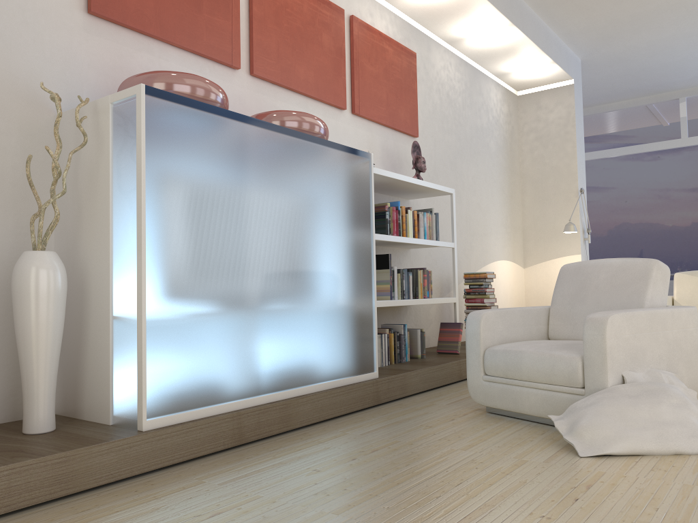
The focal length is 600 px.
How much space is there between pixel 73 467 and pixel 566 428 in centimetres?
198

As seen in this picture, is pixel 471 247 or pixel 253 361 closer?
pixel 253 361

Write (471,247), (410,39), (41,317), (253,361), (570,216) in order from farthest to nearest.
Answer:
1. (570,216)
2. (471,247)
3. (410,39)
4. (253,361)
5. (41,317)

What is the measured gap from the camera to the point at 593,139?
14.4m

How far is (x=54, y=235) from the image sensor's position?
9.26ft

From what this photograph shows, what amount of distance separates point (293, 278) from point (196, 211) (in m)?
0.69

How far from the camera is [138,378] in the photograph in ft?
7.88

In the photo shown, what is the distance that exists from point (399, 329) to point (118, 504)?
276 centimetres

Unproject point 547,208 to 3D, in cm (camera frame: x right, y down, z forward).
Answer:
(248, -67, 753)

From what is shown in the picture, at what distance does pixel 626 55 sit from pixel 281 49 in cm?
537

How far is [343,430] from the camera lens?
119 inches

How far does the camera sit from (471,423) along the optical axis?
314 cm

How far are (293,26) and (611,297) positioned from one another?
2745 mm

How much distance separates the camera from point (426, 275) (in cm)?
482

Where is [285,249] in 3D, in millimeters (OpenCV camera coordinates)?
(-323, -61, 3098)

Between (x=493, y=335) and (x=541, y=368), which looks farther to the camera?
(x=493, y=335)

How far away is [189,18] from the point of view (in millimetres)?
3482

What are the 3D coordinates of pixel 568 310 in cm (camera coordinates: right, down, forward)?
(131, 29, 359)

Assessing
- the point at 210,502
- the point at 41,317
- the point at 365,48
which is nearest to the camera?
the point at 210,502

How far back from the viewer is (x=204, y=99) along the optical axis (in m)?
2.83

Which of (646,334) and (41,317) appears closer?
(41,317)

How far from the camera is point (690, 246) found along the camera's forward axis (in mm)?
13992

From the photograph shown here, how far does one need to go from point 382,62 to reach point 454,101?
1444mm
